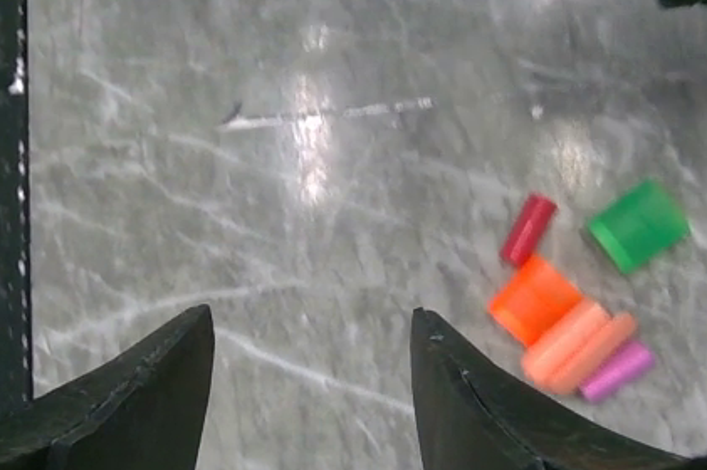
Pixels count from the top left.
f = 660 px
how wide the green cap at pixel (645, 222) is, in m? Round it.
My estimate is 0.03 metres.
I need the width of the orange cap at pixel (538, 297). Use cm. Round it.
I'd say 3 centimetres.
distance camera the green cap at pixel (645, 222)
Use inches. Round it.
Looks like 10 inches.
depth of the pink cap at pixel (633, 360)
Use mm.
About 257 millimetres.
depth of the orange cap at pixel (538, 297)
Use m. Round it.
Roughly 0.27 metres.
